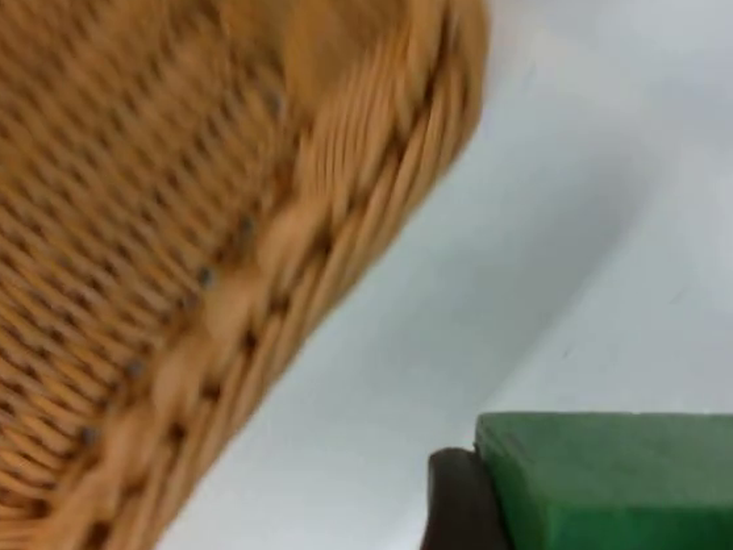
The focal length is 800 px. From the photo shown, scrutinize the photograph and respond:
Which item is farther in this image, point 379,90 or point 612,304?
point 612,304

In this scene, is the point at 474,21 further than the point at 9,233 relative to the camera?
No

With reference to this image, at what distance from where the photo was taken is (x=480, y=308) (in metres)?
0.217

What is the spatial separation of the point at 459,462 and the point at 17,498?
0.143 m

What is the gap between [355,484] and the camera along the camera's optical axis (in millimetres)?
213

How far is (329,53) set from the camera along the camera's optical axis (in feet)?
0.613

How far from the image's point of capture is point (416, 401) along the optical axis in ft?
0.706

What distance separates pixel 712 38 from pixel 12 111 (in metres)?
0.188

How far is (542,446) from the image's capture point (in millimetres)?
101

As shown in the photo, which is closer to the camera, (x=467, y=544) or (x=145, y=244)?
(x=467, y=544)

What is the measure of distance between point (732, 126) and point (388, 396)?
0.117m

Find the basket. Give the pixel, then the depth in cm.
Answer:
(255, 282), 15.7 cm

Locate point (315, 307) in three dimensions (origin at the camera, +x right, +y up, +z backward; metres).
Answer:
(-0.010, -0.006, -0.151)

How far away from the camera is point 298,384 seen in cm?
21.6

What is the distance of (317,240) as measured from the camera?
0.497ft

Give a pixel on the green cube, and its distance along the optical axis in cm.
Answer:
[623, 491], 8.1 cm

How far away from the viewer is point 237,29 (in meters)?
0.208

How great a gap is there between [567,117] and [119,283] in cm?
12.8

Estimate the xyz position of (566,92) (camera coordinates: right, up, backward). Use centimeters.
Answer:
(5.4, 4.9, -22.1)
